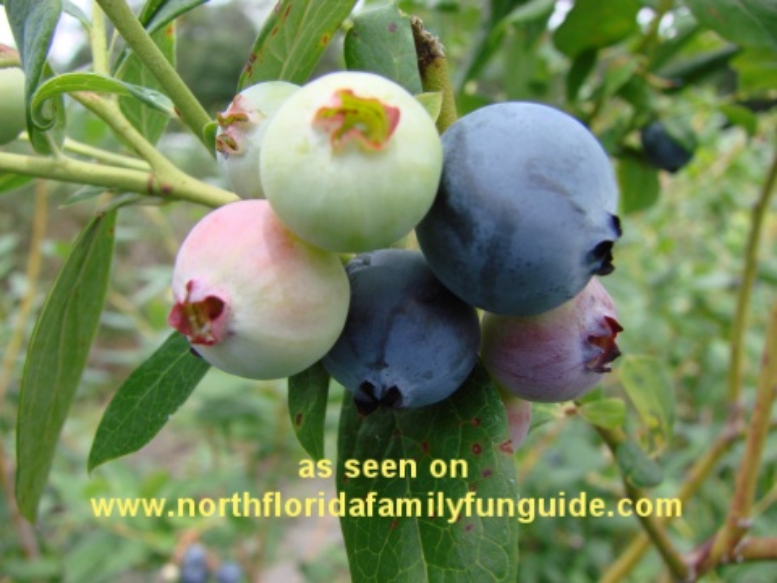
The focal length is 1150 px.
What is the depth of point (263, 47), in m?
0.106
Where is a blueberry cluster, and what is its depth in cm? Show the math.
Position in the image: (386, 297)
Edge pixels: (195, 229), (609, 261)
Size in pixels = sqrt((609 - 195)^2 + (261 - 229)^2) = 415 px
Physical size ≈ 3.1 cm
Distance = focal length * physical size / size in pixels = 1150 * 3.1 / 415 = 8.6 cm
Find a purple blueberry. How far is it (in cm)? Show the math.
Position in the image: (554, 347)
Edge pixels: (488, 370), (619, 324)
Size in pixels = sqrt((619 - 488)^2 + (370 - 324)^2) = 139 px
Physical size ≈ 1.2 cm
Distance = focal length * physical size / size in pixels = 1150 * 1.2 / 139 = 9.9 cm
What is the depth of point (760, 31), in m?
0.126
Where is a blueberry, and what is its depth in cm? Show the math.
Position in the image: (520, 209)
Edge pixels: (502, 313), (539, 106)
Size in pixels = sqrt((539 - 502)^2 + (313 - 106)^2) = 210 px
Physical size ≈ 1.6 cm
Distance = focal length * physical size / size in pixels = 1150 * 1.6 / 210 = 8.8 cm
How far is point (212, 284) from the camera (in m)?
0.086
